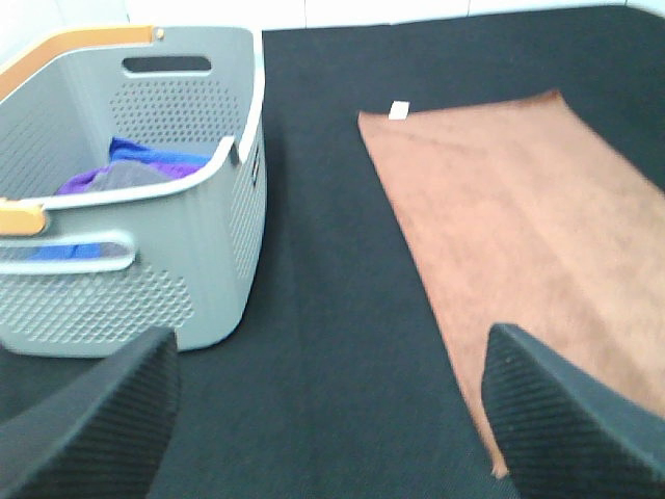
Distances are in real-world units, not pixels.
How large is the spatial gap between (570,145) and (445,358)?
0.425 meters

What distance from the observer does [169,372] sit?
0.369 feet

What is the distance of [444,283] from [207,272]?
0.247m

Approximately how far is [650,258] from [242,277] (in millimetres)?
429

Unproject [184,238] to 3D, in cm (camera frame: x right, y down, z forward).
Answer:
(-10.8, 0.9, 37.8)

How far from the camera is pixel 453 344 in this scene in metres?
0.470

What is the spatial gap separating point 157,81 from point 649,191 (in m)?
0.620

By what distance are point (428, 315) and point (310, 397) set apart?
14.2 centimetres

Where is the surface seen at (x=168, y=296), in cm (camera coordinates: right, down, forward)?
(-12.9, 5.6, 41.1)

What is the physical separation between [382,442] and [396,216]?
281 mm

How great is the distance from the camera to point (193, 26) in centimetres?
59.4

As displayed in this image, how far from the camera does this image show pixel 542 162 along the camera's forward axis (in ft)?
2.275

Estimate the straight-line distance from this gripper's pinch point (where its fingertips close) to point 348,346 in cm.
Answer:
35.7

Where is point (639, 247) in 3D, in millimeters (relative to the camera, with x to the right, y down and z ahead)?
(336, 23, 564)

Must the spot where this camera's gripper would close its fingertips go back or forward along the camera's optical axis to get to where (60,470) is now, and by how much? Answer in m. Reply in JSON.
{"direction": "back", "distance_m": 0.051}

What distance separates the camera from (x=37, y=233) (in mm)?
344

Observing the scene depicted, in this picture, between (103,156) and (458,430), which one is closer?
(458,430)

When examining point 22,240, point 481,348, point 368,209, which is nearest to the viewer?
point 22,240

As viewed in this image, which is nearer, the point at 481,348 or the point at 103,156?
the point at 481,348

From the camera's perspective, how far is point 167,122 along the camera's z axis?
0.662 m

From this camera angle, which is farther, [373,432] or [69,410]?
[373,432]

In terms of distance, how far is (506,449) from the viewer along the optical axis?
4.30 inches

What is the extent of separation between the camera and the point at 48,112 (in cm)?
55.7

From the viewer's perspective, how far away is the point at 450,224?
1.968 ft

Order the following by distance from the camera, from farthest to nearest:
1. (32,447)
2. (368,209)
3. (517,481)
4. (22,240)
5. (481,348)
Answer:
1. (368,209)
2. (481,348)
3. (22,240)
4. (517,481)
5. (32,447)

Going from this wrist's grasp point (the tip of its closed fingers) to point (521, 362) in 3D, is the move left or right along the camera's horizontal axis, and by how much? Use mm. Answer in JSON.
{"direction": "right", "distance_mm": 37}

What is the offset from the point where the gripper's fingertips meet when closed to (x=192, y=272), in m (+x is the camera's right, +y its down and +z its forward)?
(-0.107, 0.004, 0.280)
